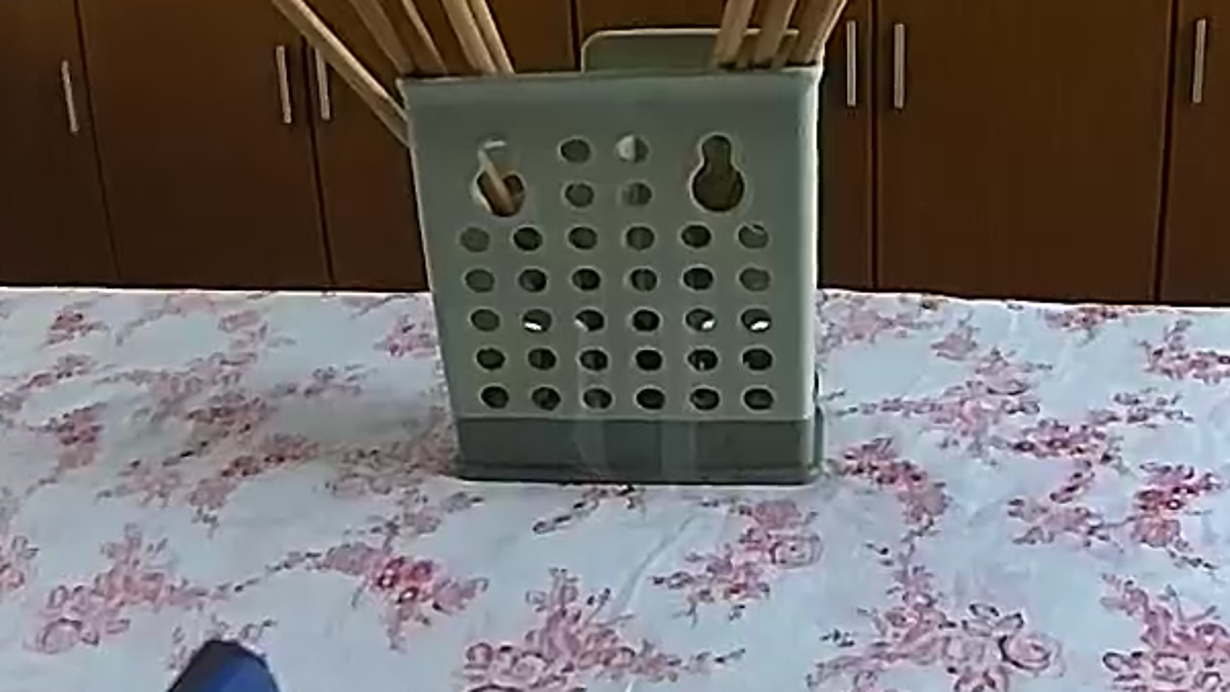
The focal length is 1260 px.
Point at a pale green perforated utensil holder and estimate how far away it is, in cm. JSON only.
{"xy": [623, 324], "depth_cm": 41.3}
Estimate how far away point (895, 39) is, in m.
1.554
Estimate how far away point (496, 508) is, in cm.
41.6
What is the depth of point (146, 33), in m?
1.584
